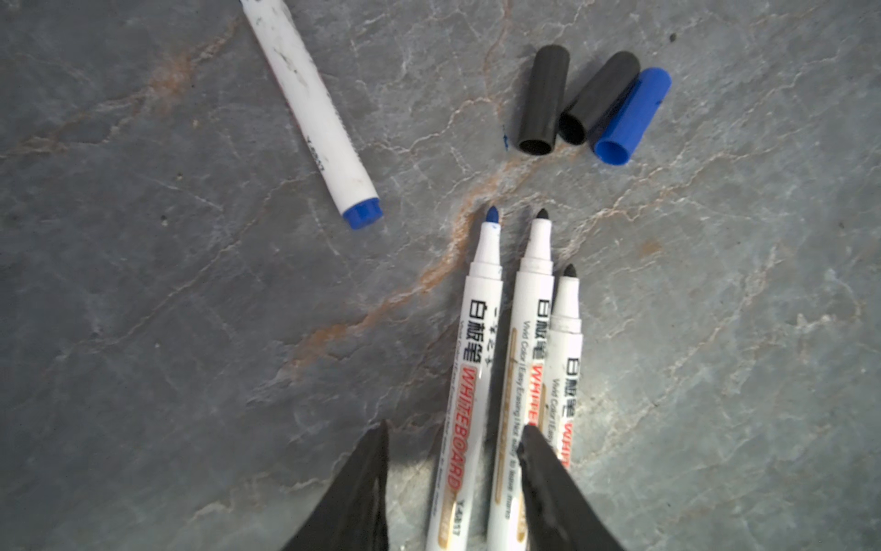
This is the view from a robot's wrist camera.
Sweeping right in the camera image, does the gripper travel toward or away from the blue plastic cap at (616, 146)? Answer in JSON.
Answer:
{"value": "toward"}
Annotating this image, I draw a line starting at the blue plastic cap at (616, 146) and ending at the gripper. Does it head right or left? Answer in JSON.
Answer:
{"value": "left"}
